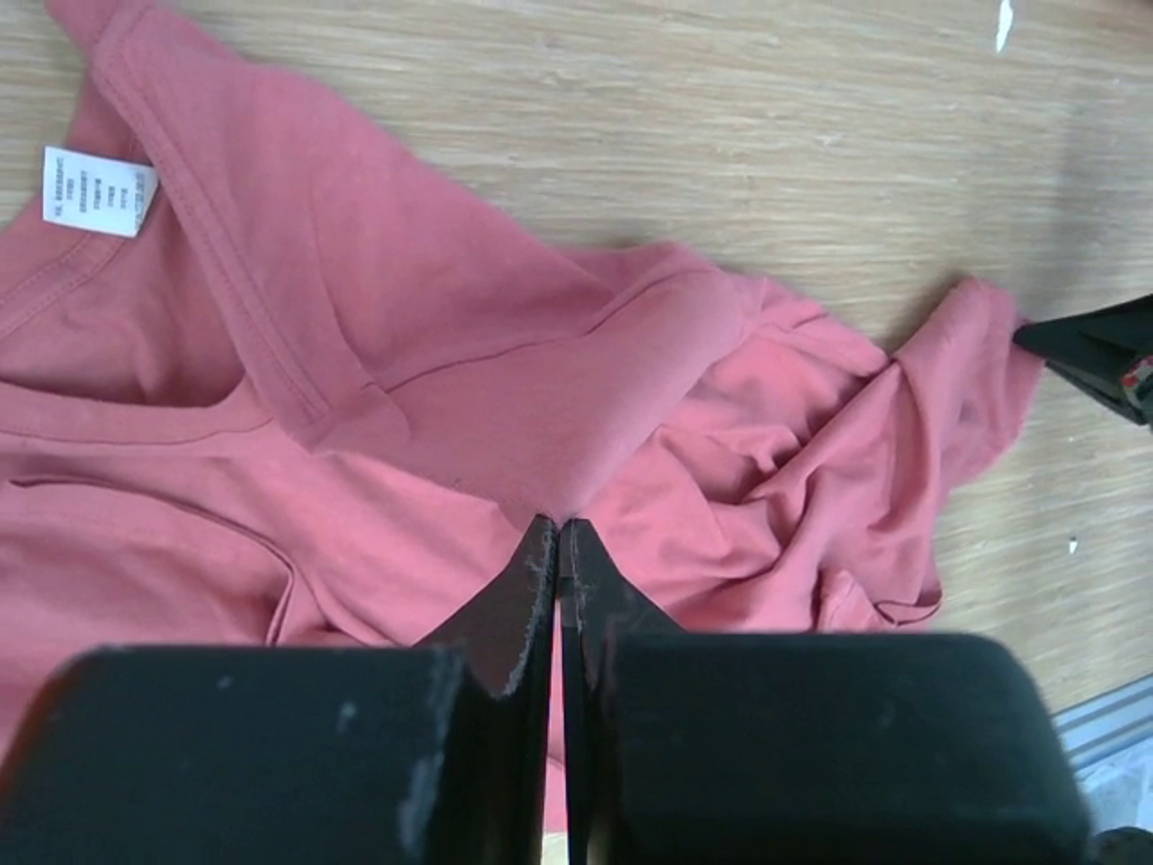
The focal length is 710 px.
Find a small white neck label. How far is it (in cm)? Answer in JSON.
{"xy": [94, 193], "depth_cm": 25.2}
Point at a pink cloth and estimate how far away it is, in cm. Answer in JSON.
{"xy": [294, 409], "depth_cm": 28.0}
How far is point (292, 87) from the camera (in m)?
0.262
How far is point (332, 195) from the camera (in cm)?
28.0
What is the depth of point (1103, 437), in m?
0.539
